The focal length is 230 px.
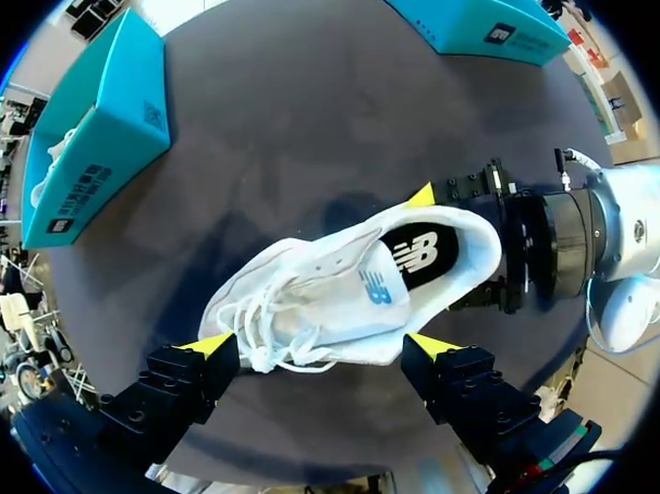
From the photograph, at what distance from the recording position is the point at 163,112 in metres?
0.22

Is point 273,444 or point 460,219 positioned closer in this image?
point 460,219

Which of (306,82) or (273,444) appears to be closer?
(306,82)

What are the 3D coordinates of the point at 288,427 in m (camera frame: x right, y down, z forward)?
(-0.059, 0.265, 0.258)

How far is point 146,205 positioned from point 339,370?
0.34 meters

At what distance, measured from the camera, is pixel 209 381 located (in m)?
0.07

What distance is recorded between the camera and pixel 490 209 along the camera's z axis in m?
0.24

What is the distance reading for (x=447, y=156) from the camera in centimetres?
23.5

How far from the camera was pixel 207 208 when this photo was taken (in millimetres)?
241

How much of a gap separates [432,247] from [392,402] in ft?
0.71

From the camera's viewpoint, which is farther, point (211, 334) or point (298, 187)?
point (298, 187)

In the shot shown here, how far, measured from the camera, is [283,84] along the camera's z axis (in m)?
0.23

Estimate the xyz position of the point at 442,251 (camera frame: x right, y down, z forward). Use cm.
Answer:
(10.8, 0.4, 20.1)

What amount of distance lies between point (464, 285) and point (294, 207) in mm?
180

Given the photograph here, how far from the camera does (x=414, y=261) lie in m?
0.20

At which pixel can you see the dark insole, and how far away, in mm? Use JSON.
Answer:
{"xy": [416, 252], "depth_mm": 203}

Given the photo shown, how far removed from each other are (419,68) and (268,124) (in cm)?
22.2

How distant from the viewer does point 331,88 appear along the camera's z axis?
231 millimetres
